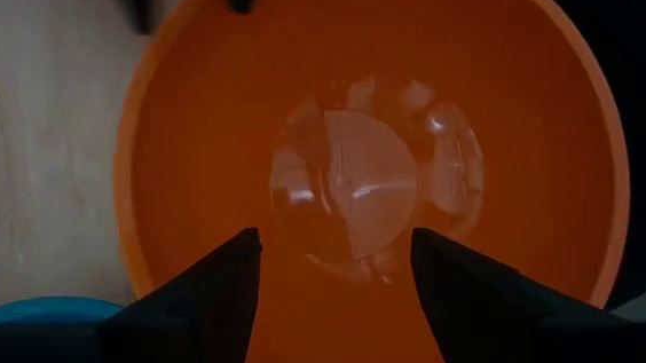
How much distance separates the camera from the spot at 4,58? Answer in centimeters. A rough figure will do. 21
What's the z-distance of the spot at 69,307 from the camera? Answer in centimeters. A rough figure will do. 17
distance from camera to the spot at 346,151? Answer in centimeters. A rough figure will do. 24
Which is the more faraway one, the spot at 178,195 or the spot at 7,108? spot at 7,108
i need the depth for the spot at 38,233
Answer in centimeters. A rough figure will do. 21
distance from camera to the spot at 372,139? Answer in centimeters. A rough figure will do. 24
